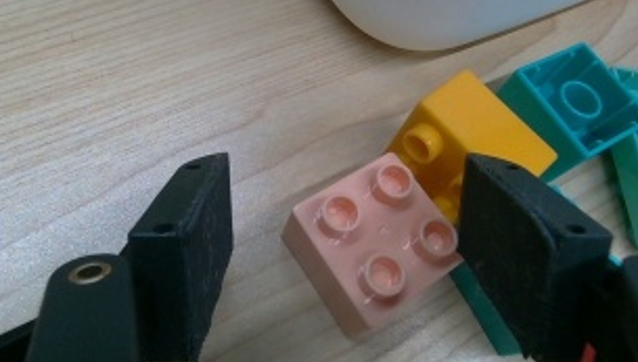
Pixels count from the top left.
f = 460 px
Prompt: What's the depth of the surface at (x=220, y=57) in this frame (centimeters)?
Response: 14.0

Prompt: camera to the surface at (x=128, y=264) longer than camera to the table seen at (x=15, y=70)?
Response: no

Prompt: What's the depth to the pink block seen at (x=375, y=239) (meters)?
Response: 0.106

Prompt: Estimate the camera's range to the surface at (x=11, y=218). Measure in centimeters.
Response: 10.7

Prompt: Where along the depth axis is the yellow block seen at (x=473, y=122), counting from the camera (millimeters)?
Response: 110

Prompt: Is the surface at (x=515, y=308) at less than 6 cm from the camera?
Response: no

